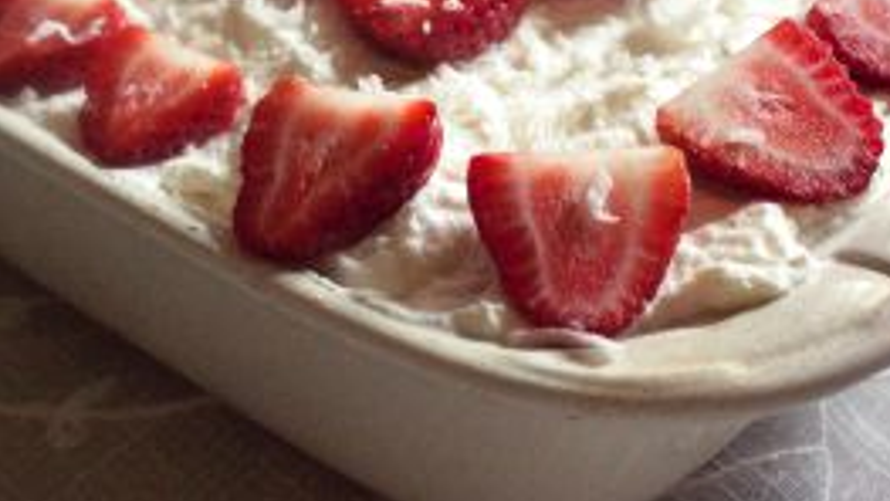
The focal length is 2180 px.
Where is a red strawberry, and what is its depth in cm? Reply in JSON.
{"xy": [580, 231], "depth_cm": 34.1}
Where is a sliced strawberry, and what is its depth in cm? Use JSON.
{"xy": [780, 120], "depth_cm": 36.6}
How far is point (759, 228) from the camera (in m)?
0.349
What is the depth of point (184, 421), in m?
0.388
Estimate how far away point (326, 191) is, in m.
0.351
